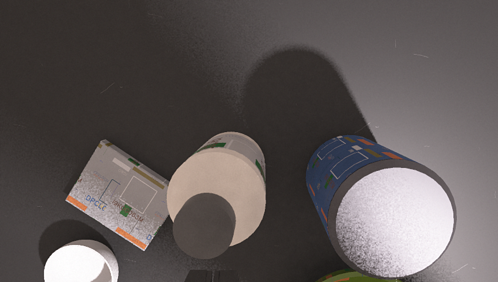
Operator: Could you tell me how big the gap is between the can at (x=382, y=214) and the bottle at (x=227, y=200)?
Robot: About 3.6cm.
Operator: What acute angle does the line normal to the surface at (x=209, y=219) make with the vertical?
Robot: About 0 deg.
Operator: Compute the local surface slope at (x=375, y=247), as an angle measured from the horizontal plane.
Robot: About 0 deg.
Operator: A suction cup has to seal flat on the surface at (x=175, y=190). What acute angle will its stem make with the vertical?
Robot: About 58 deg.
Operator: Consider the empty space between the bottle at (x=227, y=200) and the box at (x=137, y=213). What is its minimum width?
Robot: About 2.0cm.
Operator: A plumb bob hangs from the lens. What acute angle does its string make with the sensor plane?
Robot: About 81 deg.
